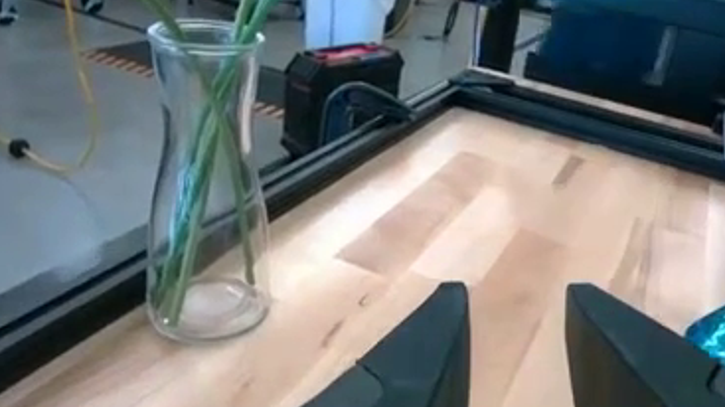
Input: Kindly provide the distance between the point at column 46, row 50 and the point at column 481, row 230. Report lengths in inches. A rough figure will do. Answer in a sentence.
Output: My estimate is 133 in.
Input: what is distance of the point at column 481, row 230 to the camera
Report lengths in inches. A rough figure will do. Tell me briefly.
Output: Close to 17 in.
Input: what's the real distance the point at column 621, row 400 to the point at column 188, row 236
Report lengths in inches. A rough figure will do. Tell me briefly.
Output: roughly 10 in
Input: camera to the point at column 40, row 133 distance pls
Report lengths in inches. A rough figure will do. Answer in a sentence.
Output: The camera is 99 in from the point at column 40, row 133.
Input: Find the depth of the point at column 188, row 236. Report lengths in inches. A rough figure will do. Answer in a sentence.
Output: It's roughly 12 in from the lens.
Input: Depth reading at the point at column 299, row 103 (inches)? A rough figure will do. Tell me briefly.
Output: Close to 92 in.
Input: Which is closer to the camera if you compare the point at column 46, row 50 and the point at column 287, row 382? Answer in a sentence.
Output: I'd say the point at column 287, row 382.
